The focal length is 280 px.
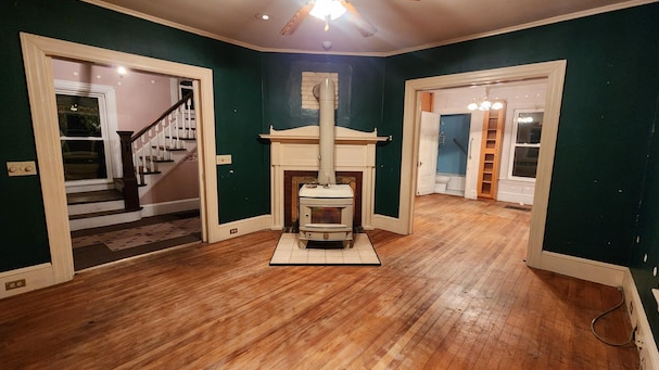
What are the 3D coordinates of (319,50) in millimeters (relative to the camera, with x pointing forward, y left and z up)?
(3812, 127, 1818)

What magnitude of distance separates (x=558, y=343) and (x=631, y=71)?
2370mm

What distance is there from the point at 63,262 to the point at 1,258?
1.25 feet

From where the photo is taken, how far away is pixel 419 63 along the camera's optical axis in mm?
3636

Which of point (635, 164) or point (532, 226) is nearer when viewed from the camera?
point (635, 164)

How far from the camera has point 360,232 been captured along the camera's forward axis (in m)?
4.08

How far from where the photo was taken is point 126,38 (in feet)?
9.13

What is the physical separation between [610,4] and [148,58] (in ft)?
14.2

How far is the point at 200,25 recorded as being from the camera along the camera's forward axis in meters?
3.10

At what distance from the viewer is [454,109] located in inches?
272

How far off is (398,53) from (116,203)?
4862mm

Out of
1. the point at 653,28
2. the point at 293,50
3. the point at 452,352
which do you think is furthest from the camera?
the point at 293,50

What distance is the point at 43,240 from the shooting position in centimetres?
253

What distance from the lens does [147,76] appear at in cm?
526

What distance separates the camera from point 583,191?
2.69m

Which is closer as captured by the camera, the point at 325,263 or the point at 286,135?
the point at 325,263

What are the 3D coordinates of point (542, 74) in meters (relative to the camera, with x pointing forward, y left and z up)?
(2.80, -2.14, 1.11)

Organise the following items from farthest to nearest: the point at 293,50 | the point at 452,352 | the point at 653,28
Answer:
the point at 293,50 > the point at 653,28 > the point at 452,352

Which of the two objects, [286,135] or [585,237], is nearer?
[585,237]

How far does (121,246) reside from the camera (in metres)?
3.47

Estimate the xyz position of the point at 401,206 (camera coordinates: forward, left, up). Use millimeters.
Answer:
(4018, -1026, -309)

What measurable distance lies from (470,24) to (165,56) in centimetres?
322

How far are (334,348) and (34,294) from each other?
2.58 meters
